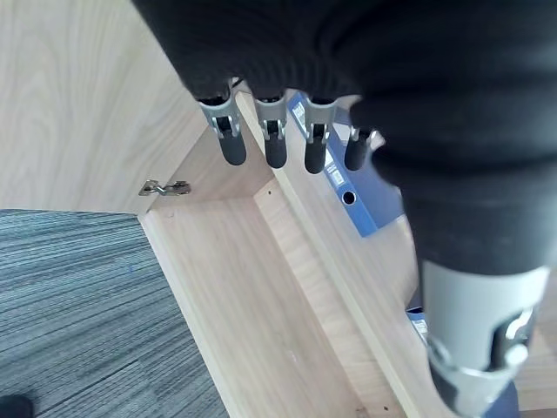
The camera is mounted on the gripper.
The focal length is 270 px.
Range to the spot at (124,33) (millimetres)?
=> 245 millimetres or so.
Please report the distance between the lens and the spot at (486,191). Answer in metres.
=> I'd estimate 0.048 metres.
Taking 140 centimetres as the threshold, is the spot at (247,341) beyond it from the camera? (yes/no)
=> No
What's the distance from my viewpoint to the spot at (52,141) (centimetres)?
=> Maybe 32.2 centimetres.
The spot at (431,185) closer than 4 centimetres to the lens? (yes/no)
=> No
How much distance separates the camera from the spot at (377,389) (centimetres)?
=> Looks like 64.0 centimetres.
